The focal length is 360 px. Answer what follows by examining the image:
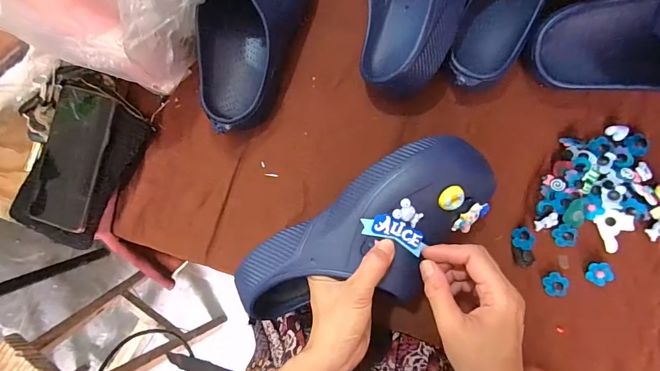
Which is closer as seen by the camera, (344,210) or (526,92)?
(344,210)

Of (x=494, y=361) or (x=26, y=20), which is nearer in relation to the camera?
(x=494, y=361)

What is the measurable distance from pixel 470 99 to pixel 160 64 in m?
0.347

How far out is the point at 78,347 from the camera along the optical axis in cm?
113.1

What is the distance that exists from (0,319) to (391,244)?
5.029 feet

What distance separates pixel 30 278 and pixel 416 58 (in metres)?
1.106

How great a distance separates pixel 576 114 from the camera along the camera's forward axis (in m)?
0.425

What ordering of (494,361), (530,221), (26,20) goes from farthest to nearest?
(530,221), (26,20), (494,361)

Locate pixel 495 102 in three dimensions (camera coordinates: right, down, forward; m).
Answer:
(0.198, -0.099, 0.433)

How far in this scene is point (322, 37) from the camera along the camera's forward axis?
18.66 inches

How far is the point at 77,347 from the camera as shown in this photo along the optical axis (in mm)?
1130

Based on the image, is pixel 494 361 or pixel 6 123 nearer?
pixel 494 361

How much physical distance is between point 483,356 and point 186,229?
0.349 meters

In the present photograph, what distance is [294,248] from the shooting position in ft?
1.118

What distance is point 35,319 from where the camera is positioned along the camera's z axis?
3.967 ft

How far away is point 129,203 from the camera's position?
1.513ft

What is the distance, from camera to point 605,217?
0.397 metres

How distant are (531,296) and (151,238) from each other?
0.449 meters

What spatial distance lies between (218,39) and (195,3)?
50 millimetres

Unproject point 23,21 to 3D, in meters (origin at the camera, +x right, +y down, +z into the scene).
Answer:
(-0.257, -0.137, 0.303)

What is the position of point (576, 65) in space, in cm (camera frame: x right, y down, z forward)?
(27.2, -13.1, 39.9)

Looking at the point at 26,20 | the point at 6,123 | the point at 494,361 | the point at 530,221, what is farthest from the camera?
the point at 6,123

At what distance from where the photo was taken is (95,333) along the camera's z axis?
1151mm
